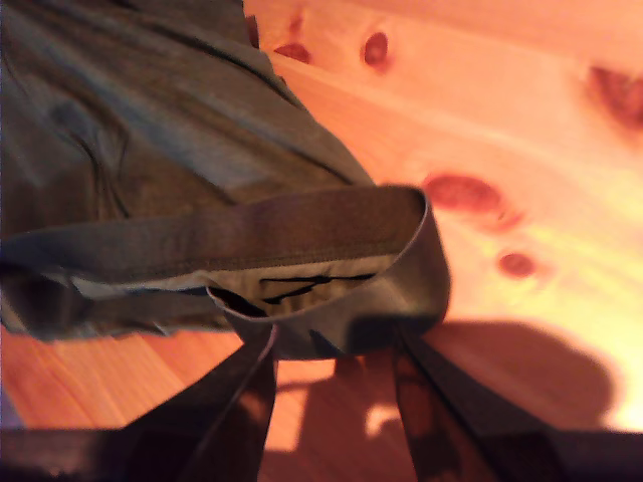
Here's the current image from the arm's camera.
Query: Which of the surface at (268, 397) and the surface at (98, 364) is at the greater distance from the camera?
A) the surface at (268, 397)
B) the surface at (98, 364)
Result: B
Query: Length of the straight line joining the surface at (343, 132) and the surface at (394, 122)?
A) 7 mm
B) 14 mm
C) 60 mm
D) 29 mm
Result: D
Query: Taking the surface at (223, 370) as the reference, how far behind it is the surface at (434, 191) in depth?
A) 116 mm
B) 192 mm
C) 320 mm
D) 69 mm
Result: A
